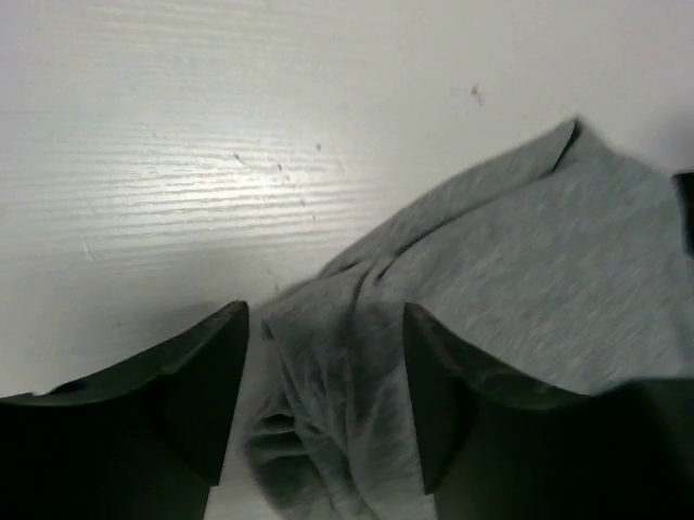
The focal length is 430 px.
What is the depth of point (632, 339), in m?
0.20
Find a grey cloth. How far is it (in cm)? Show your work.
Location: (545, 255)
Endpoints: (246, 458), (680, 214)
Apparent span = sqrt((680 - 246)^2 + (458 - 214)^2) = 498 px
Real span ≈ 23.9 cm
Distance from the camera = focal length * real span / apparent span = 430 * 23.9 / 498 = 20.6 cm
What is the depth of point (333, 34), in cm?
19.4
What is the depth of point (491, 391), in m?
0.07
